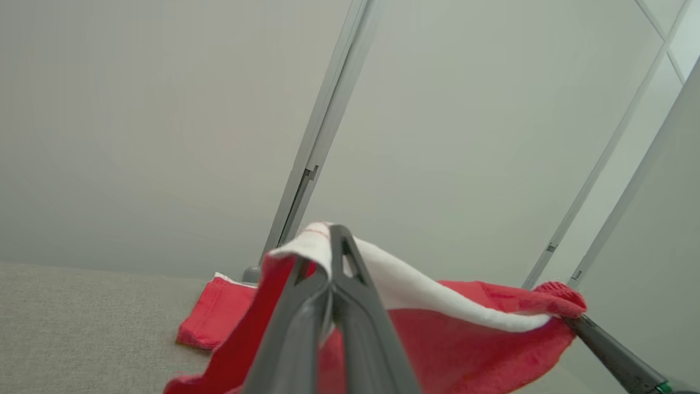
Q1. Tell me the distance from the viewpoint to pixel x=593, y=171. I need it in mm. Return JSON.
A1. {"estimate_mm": 1142}

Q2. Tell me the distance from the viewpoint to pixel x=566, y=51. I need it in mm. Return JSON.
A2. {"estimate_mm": 892}

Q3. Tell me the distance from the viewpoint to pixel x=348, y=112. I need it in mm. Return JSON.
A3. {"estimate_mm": 694}

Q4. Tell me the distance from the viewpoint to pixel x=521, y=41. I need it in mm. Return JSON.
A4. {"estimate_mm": 817}

